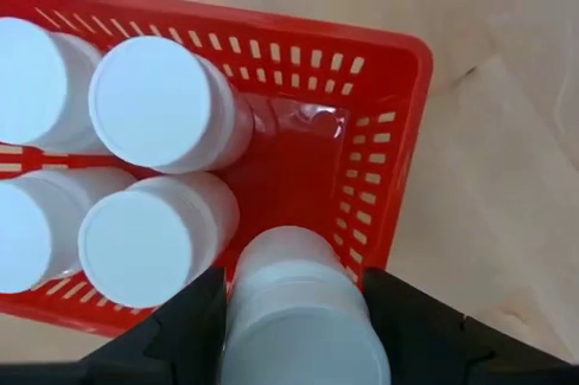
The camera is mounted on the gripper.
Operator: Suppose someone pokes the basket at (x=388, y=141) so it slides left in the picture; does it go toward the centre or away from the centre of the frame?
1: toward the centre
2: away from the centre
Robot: 1
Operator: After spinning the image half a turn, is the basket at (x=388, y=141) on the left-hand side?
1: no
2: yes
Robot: 2
